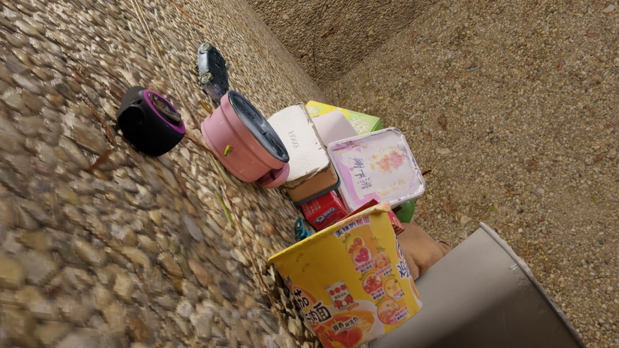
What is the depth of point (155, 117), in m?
0.37
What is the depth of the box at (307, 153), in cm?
71.3
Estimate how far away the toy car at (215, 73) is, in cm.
70.4
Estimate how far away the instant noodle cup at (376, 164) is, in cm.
79.0
